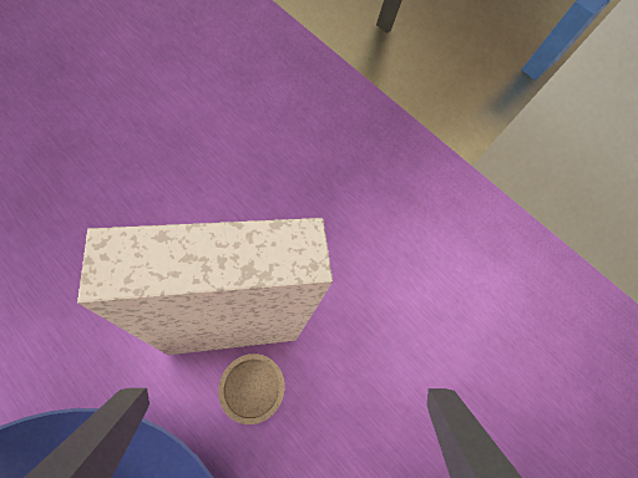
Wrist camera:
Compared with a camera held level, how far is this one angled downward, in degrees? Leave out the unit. 63
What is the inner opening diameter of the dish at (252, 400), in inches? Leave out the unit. 1.8
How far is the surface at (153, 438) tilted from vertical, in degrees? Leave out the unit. 32
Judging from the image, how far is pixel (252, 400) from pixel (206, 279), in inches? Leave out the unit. 7.0
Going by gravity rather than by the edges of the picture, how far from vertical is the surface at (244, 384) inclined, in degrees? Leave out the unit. 90
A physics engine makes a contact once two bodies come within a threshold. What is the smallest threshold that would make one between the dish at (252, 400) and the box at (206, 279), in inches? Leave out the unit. 0.3
